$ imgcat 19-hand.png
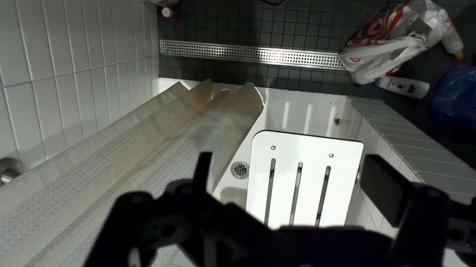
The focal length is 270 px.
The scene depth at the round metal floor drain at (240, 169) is 156 centimetres.
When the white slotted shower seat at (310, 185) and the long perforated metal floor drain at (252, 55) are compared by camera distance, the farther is the long perforated metal floor drain.
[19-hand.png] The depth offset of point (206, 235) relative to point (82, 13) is -73 centimetres.
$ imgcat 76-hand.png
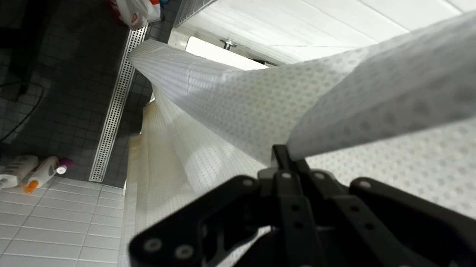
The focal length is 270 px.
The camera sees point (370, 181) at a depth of 12 centimetres.
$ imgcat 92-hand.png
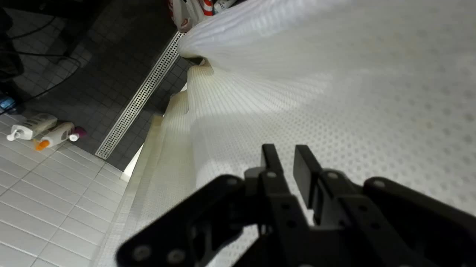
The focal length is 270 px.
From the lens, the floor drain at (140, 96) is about 146 centimetres away.
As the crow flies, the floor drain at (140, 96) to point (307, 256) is 151 centimetres.
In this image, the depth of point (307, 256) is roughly 7 centimetres.
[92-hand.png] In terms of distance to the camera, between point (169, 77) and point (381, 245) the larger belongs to point (169, 77).
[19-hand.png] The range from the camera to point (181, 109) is 95 centimetres.
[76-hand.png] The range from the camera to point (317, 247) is 7 centimetres.
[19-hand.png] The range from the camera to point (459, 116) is 106 centimetres.
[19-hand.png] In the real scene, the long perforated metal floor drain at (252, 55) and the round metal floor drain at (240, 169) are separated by 65 centimetres, point to point.
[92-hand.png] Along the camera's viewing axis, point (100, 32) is 133 centimetres out.
